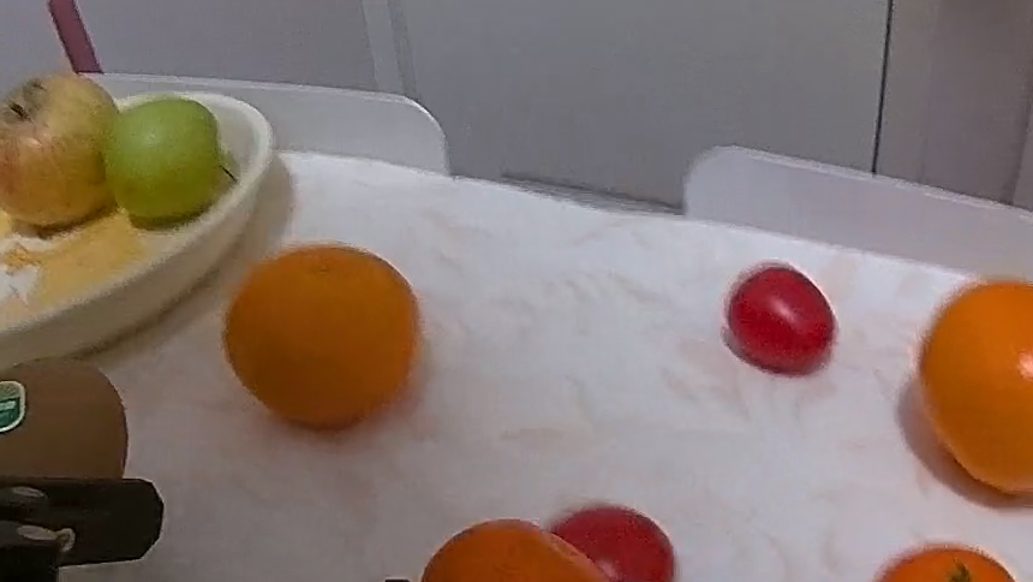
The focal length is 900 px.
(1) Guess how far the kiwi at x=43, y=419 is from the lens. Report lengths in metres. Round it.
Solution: I'd estimate 0.18 metres.
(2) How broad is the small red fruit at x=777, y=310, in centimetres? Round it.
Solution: 3 centimetres wide.
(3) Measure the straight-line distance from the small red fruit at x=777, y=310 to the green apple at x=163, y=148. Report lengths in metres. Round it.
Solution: They're about 0.24 metres apart.
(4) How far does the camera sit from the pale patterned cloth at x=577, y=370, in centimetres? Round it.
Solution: Around 27 centimetres.
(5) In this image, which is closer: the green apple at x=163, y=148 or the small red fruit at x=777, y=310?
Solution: The small red fruit, I think.
